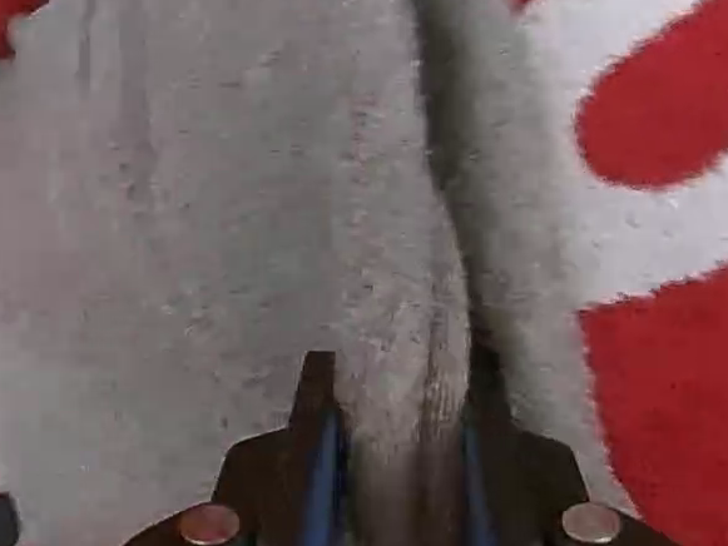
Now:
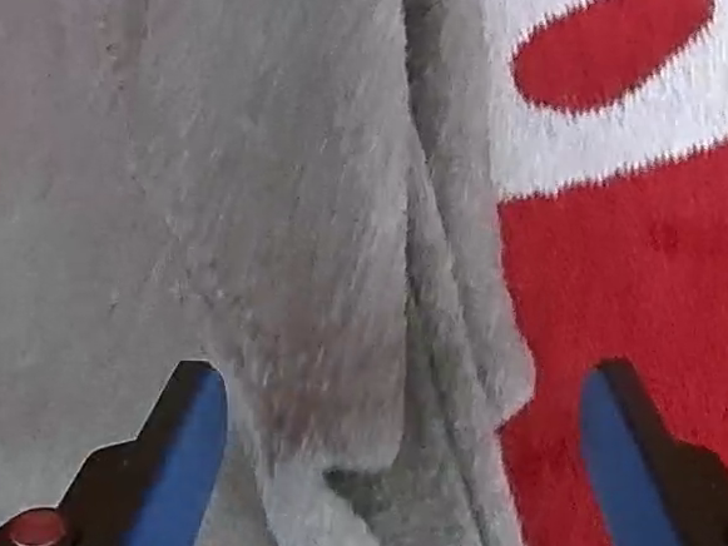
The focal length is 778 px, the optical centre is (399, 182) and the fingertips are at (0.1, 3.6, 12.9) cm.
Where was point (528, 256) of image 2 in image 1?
[619, 387]
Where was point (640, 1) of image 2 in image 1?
[727, 21]
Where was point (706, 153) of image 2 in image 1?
out of view
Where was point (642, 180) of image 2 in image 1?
out of view
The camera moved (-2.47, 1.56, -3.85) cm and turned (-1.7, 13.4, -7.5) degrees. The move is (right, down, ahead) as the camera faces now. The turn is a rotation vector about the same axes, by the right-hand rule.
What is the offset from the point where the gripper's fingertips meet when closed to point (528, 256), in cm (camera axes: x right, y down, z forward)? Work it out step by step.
Match in image 1: (619, 387)
Lens distortion: noticeable, but triangulation still works here
With the camera's turn undone = (619, 387) rotated by (1.7, -13.4, 7.5) degrees = (405, 370)
Disparity in x = 405 - 528 = -123 px
Pixels from centre = 405 - 399 = 6 px
Depth = (focal length × move right - pixels from centre × move ahead) / disparity = (778 × (-2.47) - 6 × (-3.85)) / (-123) = (-1921.66 - (-23.1)) / (-123) = -1898.56 / (-123) = 15.4 cm
Right of the camera = (x - centre x) × depth / focal length = (528 - 399) × 15.4 / 778 = 2.6 cm
Down from the camera = (y - centre y) × depth / focal length = (256 - 182) × 15.4 / 778 = 1.5 cm
Offset = (right, down, depth) - fingertips = (2.6, 1.5, 15.4) - (0.1, 3.6, 12.9) = (2.5, -2.1, 2.5) cm
Between the fingers? no
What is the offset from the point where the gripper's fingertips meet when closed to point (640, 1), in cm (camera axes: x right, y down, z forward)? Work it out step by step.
Match in image 1: (727, 21)
Lens distortion: noticeable, but triangulation still works here
With the camera's turn undone = (727, 21) rotated by (1.7, -13.4, 7.5) degrees = (548, 39)
Disparity in x = 548 - 640 = -92 px
Pixels from centre = 548 - 399 = 149 px
Depth = (focal length × move right - pixels from centre × move ahead) / disparity = (778 × (-2.47) - 149 × (-3.85)) / (-92) = (-1921.66 - (-573.65)) / (-92) = -1348.01 / (-92) = 14.7 cm
Right of the camera ≈ 4.8 cm
Down from the camera ≈ -3.6 cm
Offset = (right, down, depth) - fingertips = (4.8, -3.6, 14.7) - (0.1, 3.6, 12.9) = (4.7, -7.2, 1.8) cm
Between the fingers? no
